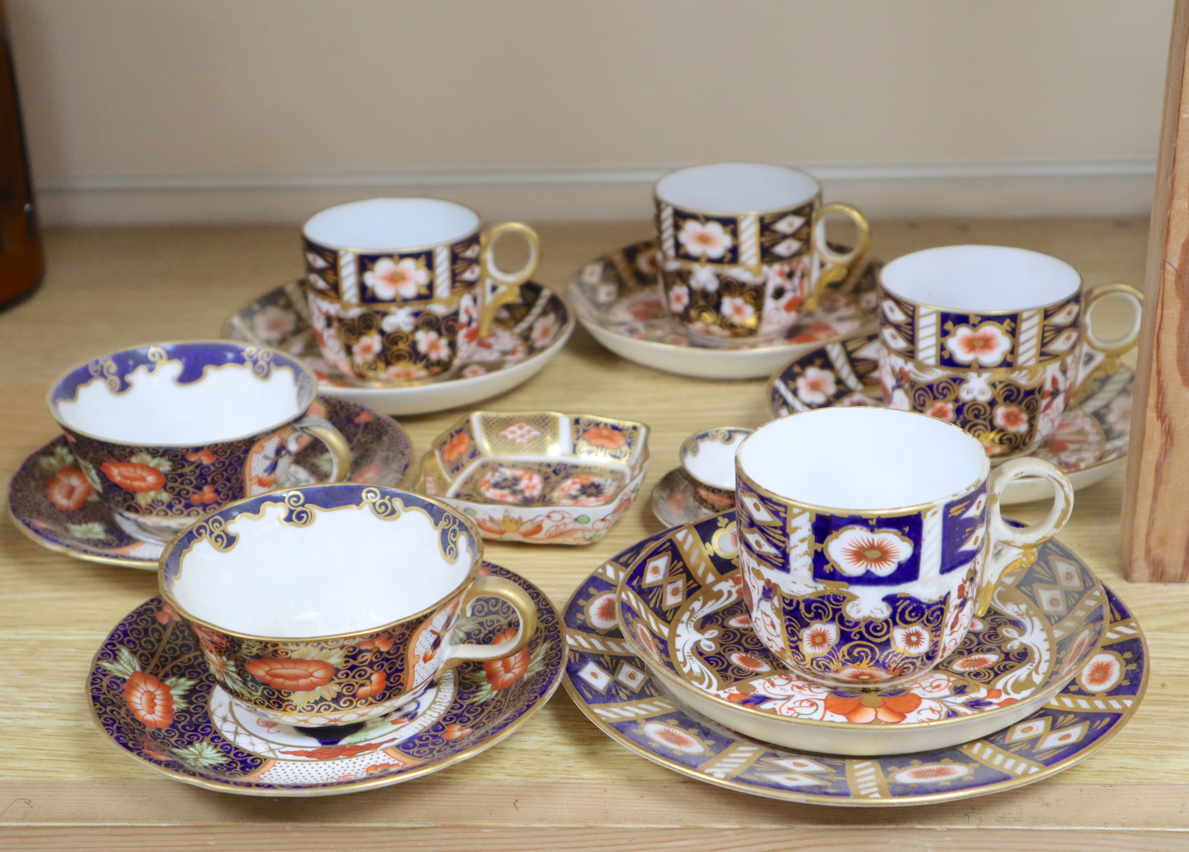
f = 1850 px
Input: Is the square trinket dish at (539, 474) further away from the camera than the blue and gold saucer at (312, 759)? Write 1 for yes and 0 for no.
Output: 1
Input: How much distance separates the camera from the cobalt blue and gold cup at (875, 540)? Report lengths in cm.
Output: 50.3 cm.
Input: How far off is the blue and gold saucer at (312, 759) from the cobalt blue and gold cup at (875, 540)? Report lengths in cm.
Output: 16.9 cm.
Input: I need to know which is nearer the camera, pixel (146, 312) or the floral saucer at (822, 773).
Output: The floral saucer at (822, 773).
